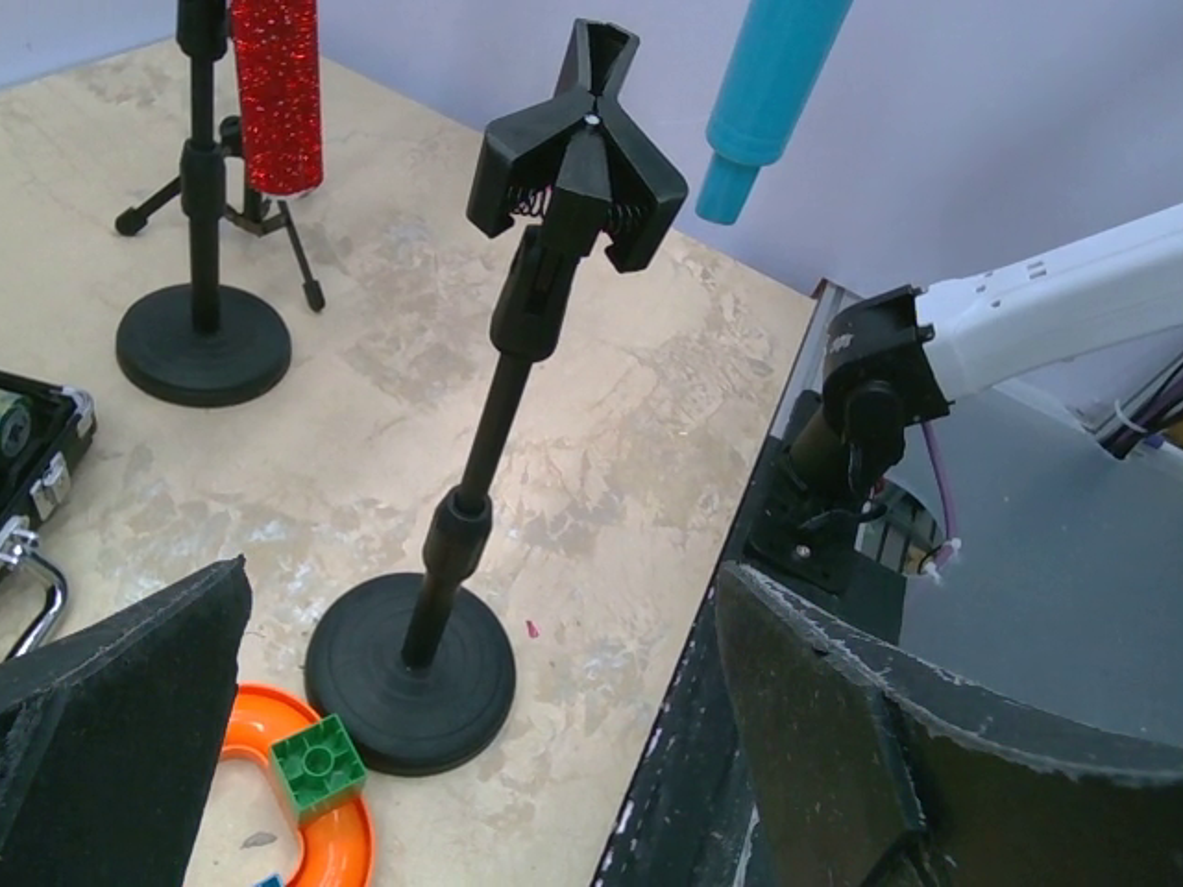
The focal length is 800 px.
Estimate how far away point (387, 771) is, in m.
0.380
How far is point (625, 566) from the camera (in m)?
0.505
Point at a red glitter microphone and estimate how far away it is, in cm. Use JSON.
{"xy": [265, 93], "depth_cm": 37.2}
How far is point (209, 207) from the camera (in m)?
0.447
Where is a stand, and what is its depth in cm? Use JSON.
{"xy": [204, 352], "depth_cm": 51.1}
